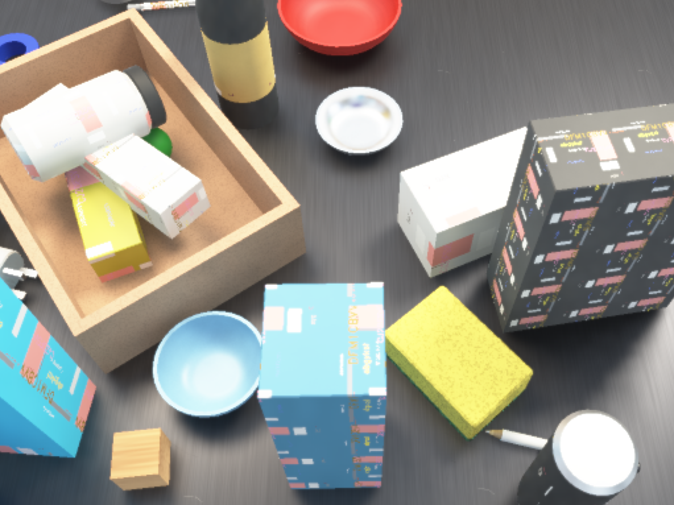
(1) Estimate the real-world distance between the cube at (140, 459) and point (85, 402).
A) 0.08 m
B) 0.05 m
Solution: A) 0.08 m
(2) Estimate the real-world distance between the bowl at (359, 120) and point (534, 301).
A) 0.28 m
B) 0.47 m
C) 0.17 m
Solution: A) 0.28 m
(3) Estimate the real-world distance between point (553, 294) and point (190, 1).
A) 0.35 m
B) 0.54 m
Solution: B) 0.54 m
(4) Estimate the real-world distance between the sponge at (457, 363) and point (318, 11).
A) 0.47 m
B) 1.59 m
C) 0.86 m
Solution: A) 0.47 m
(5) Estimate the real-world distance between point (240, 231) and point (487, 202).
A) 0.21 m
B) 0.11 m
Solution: A) 0.21 m
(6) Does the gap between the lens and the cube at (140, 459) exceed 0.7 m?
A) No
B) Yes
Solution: A) No
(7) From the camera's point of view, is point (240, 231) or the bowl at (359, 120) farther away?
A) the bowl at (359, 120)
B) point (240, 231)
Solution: A) the bowl at (359, 120)
